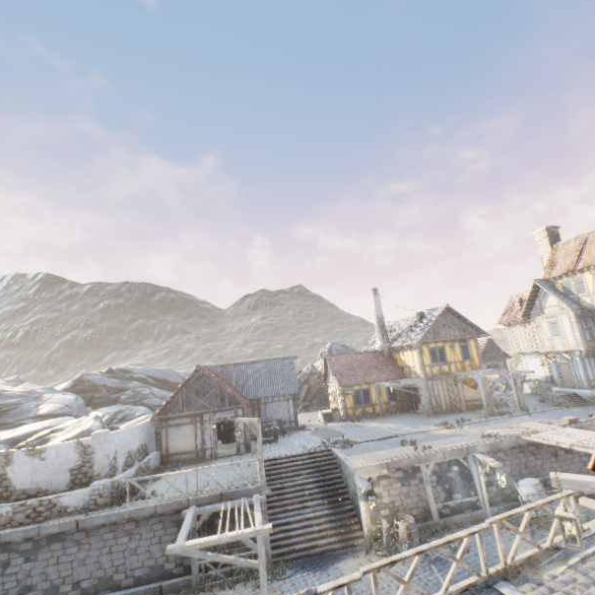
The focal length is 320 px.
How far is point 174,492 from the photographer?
15.2 metres

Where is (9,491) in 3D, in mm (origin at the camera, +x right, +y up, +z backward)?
(-13104, -8860, -14177)

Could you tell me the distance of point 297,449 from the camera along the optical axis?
2015cm

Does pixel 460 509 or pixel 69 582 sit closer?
pixel 69 582

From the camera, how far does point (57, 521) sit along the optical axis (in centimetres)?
1322

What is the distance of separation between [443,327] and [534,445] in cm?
1136

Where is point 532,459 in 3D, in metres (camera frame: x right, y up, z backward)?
(12.98, -9.03, -17.34)

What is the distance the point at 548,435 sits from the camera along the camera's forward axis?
16414 millimetres

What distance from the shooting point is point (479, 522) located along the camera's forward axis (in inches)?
610

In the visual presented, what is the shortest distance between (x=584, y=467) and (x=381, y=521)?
492 inches

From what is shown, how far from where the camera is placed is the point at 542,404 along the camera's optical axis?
25.2 meters

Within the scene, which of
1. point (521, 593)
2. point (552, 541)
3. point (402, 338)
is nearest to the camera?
point (521, 593)

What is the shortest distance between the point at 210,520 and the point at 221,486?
1459 mm

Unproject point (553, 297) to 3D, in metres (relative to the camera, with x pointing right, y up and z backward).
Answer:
(20.35, -0.06, -25.16)

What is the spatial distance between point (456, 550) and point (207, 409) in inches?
591

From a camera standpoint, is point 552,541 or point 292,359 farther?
point 292,359

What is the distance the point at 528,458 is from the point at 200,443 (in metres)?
19.3

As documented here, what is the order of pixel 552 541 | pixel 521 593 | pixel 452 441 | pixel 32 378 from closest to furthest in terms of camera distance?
pixel 521 593 → pixel 552 541 → pixel 452 441 → pixel 32 378

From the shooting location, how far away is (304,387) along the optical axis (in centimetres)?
3664

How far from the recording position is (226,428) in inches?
957

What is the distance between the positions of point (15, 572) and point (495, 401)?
31.6 m

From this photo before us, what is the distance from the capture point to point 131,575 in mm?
13048

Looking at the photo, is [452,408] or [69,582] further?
[452,408]
